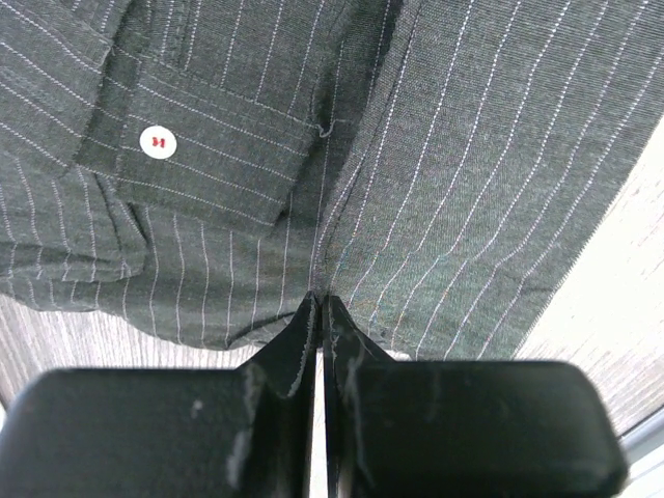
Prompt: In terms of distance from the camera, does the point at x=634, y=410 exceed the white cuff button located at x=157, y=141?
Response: Yes

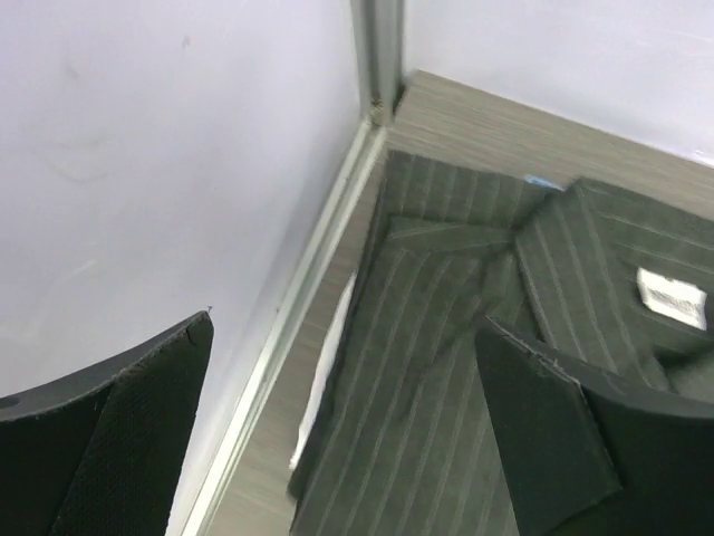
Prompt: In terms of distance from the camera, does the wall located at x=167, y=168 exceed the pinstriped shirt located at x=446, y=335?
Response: No

